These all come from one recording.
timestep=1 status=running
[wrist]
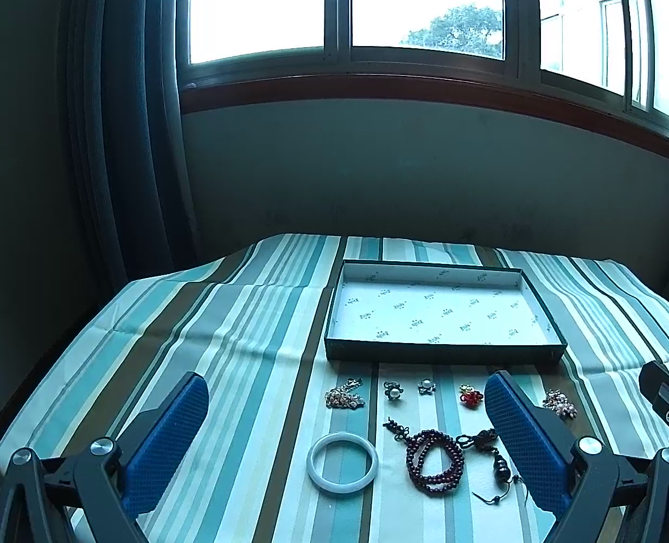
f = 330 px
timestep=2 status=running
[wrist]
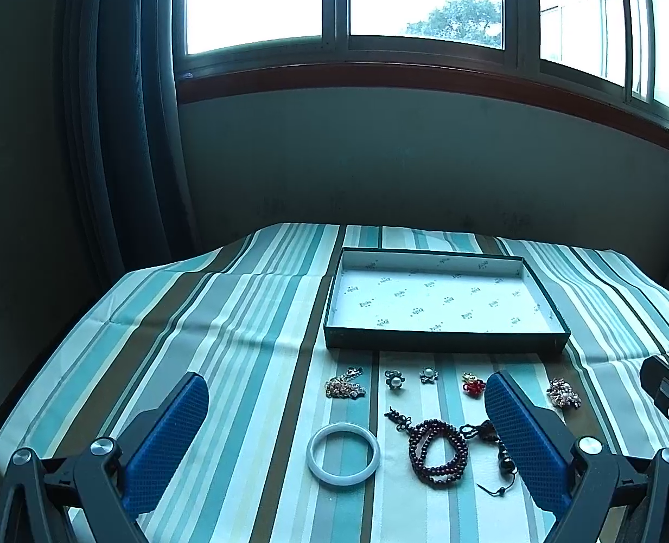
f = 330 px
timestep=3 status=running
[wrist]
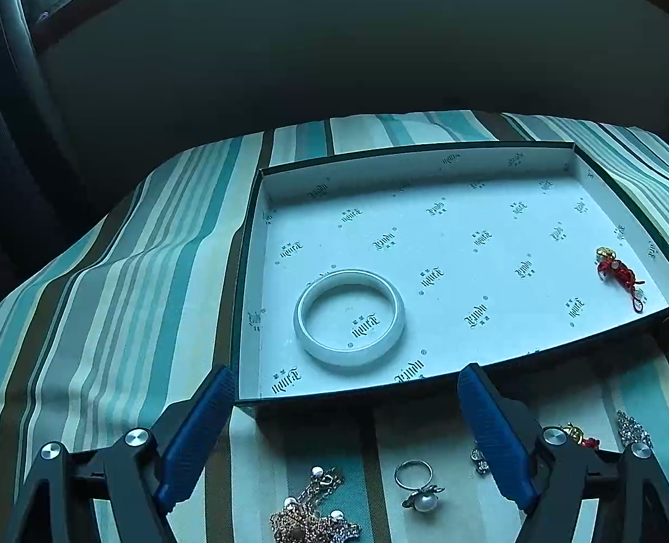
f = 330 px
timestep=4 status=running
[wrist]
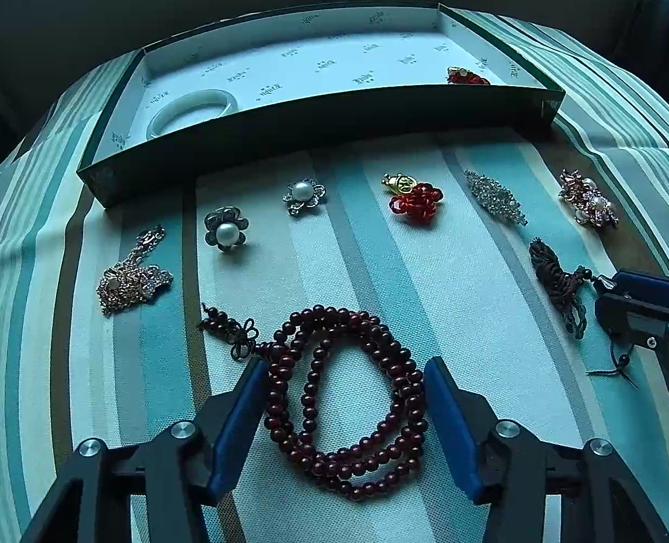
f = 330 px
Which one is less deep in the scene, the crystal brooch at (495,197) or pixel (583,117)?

I'd say the crystal brooch at (495,197).

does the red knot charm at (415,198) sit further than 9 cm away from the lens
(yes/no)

Yes

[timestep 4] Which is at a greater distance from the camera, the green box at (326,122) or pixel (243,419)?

The green box at (326,122).

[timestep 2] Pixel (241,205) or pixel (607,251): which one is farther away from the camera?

Pixel (241,205) is more distant.

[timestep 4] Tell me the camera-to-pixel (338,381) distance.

Somewhere near 12.2 cm.

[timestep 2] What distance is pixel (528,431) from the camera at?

Roughly 7.7 cm from the viewpoint.

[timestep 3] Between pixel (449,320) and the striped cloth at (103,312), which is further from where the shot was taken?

The striped cloth at (103,312), it's more distant.

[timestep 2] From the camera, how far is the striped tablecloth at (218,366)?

38.0 cm, roughly.

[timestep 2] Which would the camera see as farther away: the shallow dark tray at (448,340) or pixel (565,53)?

Probably pixel (565,53).

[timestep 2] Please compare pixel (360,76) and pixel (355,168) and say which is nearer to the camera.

Pixel (360,76), by the look of it.

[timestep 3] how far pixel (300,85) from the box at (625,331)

I get 67.6 cm.

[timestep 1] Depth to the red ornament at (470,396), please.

That's 34.0 cm.

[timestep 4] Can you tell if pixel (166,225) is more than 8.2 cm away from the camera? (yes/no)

Yes

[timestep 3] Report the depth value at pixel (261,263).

It's roughly 24.8 cm from the lens.

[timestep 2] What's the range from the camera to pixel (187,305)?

Its depth is about 49.2 cm.

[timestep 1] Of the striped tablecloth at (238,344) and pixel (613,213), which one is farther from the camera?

Pixel (613,213), I'd say.

